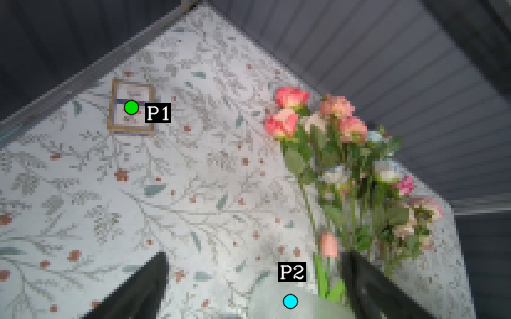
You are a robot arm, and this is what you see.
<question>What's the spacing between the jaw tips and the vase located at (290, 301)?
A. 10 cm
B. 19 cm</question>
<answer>B</answer>
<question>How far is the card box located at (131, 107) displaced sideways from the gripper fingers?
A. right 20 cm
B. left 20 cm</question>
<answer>B</answer>
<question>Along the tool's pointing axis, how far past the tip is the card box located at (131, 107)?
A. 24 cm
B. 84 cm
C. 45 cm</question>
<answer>A</answer>
